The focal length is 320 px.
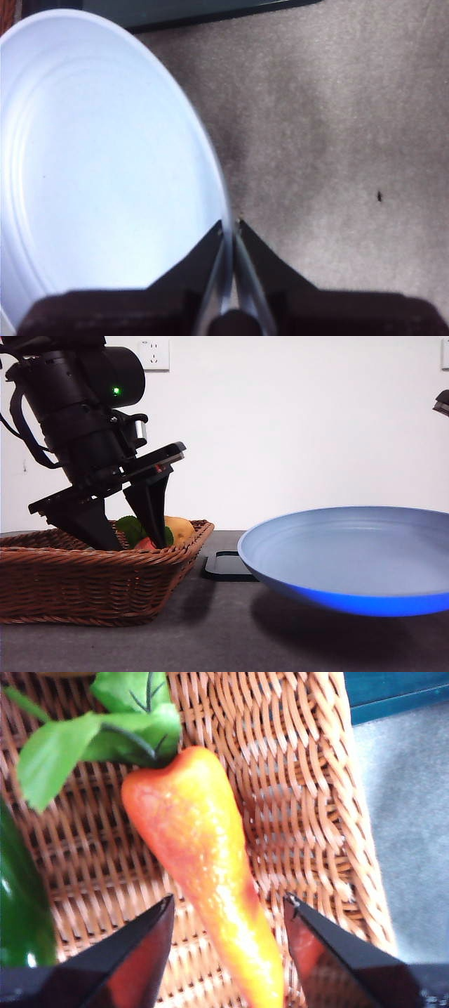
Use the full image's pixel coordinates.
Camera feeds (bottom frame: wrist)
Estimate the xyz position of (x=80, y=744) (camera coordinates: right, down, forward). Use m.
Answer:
(-0.047, -0.031, 0.101)

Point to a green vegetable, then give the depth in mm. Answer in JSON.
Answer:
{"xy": [22, 910], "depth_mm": 112}

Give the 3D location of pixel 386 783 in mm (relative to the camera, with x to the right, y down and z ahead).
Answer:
(104, -38, 213)

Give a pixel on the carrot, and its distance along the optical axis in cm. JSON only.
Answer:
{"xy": [200, 861], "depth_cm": 12.1}

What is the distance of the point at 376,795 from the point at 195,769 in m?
0.141

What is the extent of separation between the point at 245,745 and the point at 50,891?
11.1 cm

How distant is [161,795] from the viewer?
4.66 inches

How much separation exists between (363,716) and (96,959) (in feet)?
0.650

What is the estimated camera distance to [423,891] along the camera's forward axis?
0.754 ft

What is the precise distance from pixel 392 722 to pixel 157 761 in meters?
0.163

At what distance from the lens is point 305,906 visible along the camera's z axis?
0.338 feet

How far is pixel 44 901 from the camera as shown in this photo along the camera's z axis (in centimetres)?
11.9

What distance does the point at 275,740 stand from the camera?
139 millimetres

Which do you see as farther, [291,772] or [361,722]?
[361,722]

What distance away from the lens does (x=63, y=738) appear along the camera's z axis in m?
0.100

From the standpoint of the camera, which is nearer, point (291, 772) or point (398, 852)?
point (291, 772)

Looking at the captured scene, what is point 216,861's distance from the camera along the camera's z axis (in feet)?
0.400

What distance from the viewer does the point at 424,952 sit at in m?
0.235

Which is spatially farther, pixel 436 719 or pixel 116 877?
pixel 436 719
